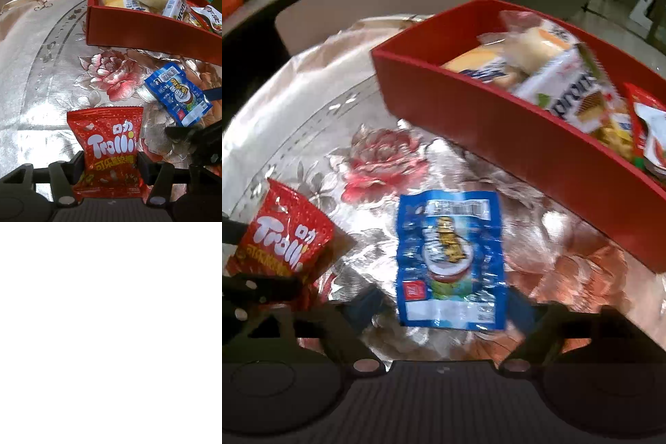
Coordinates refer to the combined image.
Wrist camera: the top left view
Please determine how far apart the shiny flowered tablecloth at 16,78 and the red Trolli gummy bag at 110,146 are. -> roughly 151 mm
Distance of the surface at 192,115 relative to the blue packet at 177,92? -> My estimate is 36 mm.
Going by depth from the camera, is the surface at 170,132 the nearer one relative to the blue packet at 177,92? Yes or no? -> Yes.
